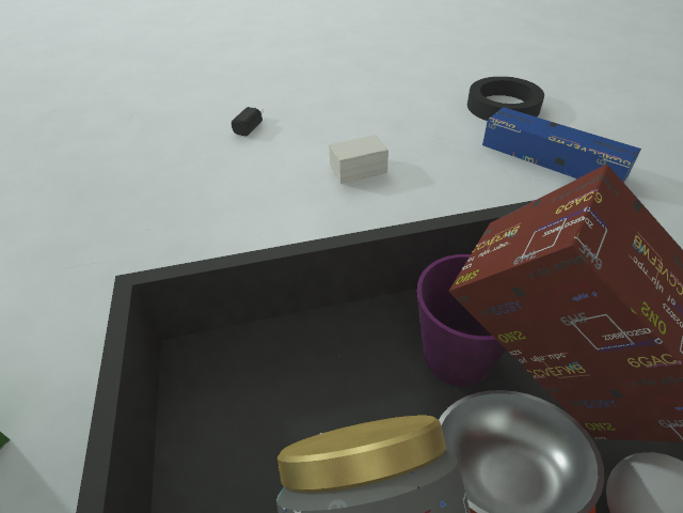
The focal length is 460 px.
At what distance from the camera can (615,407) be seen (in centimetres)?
25.0

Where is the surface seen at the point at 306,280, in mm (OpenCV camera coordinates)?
(-30, 21, 392)

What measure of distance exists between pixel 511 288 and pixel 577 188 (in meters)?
0.06

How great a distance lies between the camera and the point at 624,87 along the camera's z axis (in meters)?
0.72

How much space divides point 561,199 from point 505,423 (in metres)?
0.15

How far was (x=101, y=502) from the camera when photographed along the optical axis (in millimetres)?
241

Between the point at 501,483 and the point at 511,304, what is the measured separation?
116 millimetres

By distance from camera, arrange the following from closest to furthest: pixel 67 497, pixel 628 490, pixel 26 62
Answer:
1. pixel 628 490
2. pixel 67 497
3. pixel 26 62

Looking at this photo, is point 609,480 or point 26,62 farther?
point 26,62

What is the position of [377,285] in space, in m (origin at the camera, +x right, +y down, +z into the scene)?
(0.033, 0.027, 0.419)

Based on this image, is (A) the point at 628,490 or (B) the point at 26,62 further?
(B) the point at 26,62

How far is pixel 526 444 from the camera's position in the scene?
0.965 ft

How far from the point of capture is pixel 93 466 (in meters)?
0.26

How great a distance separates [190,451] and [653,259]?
0.31 meters

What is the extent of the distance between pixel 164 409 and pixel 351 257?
0.622ft

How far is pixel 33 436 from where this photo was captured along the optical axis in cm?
34.6

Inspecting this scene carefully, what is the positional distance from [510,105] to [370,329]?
422mm

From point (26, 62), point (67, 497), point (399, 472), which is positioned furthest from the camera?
point (26, 62)

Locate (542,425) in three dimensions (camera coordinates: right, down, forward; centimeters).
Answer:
(12.9, 10.8, 29.3)

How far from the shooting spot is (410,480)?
188 millimetres

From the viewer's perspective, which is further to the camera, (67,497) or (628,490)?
(67,497)

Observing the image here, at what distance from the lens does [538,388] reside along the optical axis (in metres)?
0.36

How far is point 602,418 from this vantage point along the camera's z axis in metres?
0.26
